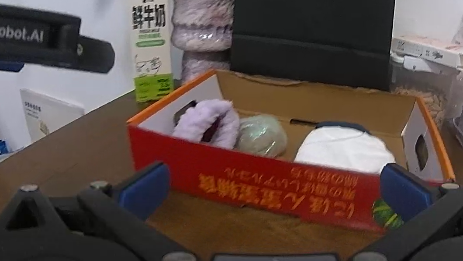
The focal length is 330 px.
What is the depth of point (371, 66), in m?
0.468
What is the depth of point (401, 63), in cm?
46.0
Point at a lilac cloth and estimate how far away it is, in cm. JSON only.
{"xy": [196, 121], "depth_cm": 33.9}
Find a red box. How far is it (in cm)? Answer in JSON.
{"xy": [322, 194], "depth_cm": 28.1}
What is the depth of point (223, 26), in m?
0.539
